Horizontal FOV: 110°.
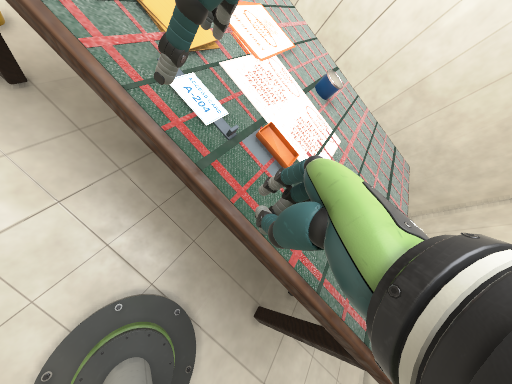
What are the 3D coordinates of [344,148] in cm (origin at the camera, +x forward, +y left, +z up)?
(83.1, -40.8, 20.0)

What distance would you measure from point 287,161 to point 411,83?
1.737m

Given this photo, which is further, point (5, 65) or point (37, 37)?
point (37, 37)

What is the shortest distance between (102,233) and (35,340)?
0.405m

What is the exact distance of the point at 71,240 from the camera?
2.596 ft

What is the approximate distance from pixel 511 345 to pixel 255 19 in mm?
1060

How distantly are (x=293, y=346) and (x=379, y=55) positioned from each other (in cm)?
232.0

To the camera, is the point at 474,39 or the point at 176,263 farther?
the point at 474,39

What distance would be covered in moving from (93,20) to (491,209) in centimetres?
286.5

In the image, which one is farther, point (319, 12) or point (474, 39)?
point (319, 12)

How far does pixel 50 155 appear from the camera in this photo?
84.6cm

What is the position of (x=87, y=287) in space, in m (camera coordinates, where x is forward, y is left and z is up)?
(0.771, 0.720, -0.408)

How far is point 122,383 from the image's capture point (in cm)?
53.2

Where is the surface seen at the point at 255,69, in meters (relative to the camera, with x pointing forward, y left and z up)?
(0.649, 0.002, 0.441)

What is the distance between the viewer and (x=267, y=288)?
1.206 meters

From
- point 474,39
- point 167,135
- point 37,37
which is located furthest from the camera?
point 474,39

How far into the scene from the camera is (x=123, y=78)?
386 millimetres

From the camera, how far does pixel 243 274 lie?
3.774 ft

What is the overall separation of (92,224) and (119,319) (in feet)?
1.436

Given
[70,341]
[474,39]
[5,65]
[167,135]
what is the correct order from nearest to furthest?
[167,135] < [70,341] < [5,65] < [474,39]

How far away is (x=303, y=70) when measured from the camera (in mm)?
871

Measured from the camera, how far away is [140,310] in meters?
0.802

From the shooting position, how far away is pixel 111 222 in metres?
0.885
